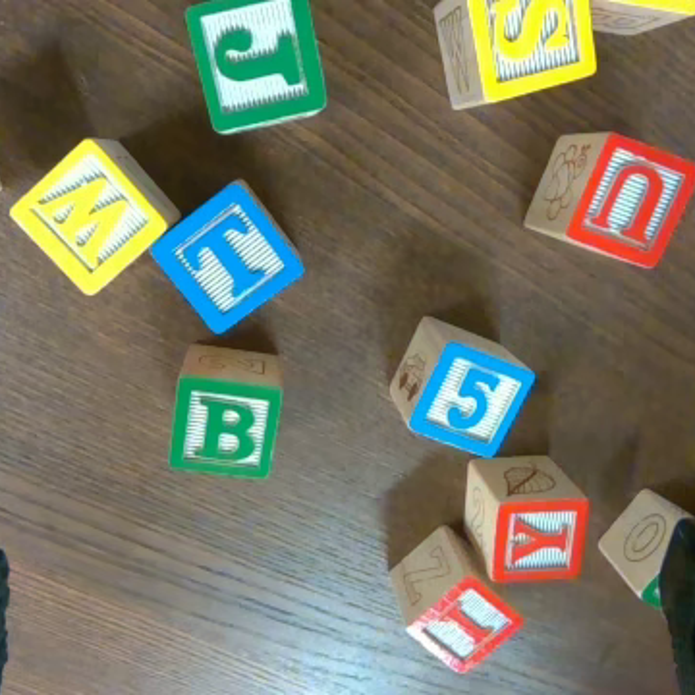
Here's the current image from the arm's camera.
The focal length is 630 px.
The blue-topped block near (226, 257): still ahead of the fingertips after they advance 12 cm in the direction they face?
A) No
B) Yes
A
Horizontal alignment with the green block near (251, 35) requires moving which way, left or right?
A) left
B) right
A
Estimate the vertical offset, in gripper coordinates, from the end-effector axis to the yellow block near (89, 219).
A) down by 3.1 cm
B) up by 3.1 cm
B
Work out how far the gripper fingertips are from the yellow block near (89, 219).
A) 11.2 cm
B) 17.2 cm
A
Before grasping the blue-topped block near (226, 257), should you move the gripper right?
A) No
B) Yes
A
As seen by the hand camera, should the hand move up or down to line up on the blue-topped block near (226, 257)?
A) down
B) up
B
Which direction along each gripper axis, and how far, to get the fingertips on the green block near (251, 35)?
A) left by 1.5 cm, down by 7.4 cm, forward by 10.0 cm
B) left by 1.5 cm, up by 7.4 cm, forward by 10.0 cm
B
